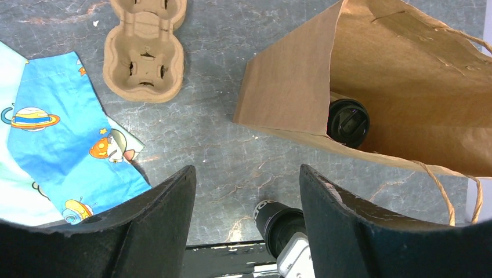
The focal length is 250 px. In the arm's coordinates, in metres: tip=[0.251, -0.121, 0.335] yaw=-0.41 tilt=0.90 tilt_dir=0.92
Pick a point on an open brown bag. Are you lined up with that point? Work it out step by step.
Open brown bag: at (400, 76)
Where the gripper would land if lowered vertically: (196, 146)
Error right in the image ≈ 0.269 m
Error up in the image ≈ 0.105 m
Image right, in the arm's axes = (cos(yaw), sin(yaw)) = (cos(-0.41), sin(-0.41)) = (0.917, -0.399)
Image up, in the arm's axes = (-sin(yaw), cos(yaw)) = (0.399, 0.917)
Move = error right × image right + error up × image up = 0.269 × (0.917, -0.399) + 0.105 × (0.399, 0.917) = (0.289, -0.011) m
New position = tip + move = (0.251, -0.121) + (0.289, -0.011) = (0.540, -0.132) m
Length of the move = √(0.289² + (-0.011)²) = 0.289 m
Lined up (within 0.02 m)? 0.289 ≥ 0.02, so no
